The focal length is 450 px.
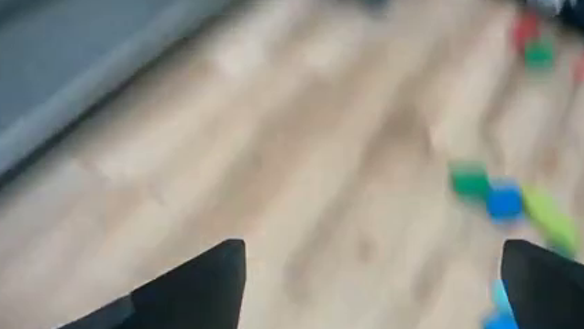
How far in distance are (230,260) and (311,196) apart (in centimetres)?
34.8

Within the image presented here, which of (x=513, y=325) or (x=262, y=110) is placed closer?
(x=513, y=325)

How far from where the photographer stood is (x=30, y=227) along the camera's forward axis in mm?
394

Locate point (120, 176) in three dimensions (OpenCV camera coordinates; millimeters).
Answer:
(-157, 12, 428)

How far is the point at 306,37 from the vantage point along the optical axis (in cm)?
55.3

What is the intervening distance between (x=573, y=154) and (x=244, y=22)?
433 millimetres

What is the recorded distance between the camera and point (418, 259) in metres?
0.419

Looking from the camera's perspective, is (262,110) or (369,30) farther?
(369,30)

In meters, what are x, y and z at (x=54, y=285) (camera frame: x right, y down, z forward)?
(-0.189, 0.098, 0.372)

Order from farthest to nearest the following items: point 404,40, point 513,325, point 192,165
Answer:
1. point 404,40
2. point 192,165
3. point 513,325

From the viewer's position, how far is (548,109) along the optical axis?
547 millimetres

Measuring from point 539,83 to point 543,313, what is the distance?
22.81 inches

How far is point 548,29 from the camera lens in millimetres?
631

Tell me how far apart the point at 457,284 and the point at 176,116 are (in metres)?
0.326

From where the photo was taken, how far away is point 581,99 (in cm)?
56.6

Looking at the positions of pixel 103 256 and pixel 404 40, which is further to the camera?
pixel 404 40

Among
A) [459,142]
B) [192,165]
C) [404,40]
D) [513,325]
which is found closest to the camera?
[513,325]

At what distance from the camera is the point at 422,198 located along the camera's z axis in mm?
455

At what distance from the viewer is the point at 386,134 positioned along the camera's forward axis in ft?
1.620

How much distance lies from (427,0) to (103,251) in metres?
0.523

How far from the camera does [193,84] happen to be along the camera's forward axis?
494 mm

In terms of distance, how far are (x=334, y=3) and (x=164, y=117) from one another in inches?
10.93

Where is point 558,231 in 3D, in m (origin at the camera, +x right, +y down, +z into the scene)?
(0.281, 0.071, 0.441)
